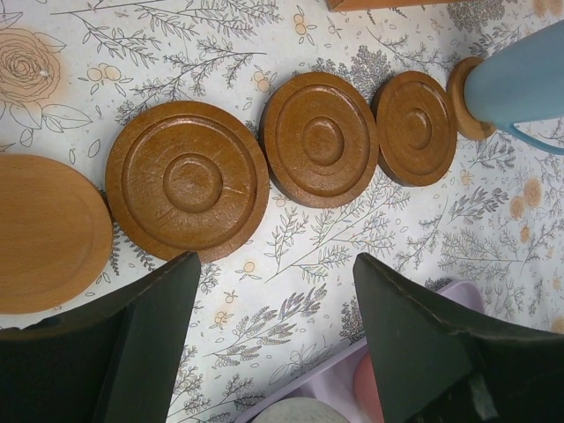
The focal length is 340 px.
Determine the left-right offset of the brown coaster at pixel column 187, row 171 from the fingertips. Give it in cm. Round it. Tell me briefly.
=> For the brown coaster at pixel column 187, row 171: 6 centimetres left.
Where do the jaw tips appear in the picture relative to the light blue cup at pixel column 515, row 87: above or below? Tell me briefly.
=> The jaw tips appear below the light blue cup at pixel column 515, row 87 in the picture.
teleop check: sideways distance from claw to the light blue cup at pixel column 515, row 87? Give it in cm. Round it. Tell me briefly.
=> Close to 21 centimetres right.
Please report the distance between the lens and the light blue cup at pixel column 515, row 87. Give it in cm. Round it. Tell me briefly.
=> It's roughly 31 centimetres from the lens.
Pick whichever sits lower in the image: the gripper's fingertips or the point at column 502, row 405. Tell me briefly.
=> In the image, the point at column 502, row 405 appears lower than the gripper's fingertips.
